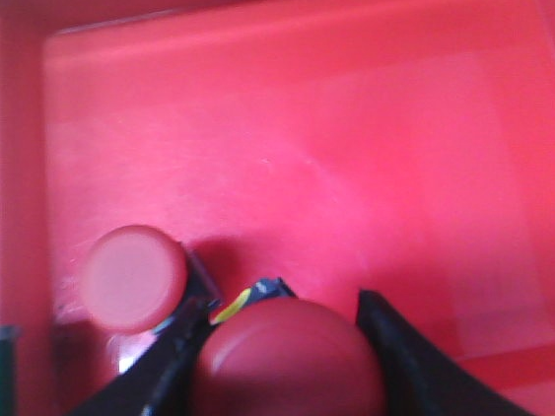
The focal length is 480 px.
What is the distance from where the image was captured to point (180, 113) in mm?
270

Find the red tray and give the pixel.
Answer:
(381,152)

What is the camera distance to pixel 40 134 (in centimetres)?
26.9

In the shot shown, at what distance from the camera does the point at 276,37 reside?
0.28 m

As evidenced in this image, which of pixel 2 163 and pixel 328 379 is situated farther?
pixel 2 163

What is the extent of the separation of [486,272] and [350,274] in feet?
0.22

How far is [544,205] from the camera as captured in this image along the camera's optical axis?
247 mm

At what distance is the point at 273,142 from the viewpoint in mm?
263

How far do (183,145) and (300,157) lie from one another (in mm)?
64

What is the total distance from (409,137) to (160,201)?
0.451 feet

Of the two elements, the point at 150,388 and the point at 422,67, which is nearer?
the point at 150,388

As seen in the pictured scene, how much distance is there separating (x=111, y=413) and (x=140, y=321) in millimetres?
102

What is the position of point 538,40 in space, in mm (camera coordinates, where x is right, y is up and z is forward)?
(144, 92, 269)

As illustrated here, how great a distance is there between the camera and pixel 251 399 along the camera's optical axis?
8.6cm

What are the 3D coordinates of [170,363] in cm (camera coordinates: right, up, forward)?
(-1.8, -2.6, 8.4)

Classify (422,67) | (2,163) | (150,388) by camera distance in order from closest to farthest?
(150,388) → (2,163) → (422,67)

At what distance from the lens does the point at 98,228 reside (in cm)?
25.6

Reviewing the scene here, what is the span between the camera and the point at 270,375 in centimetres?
8.7
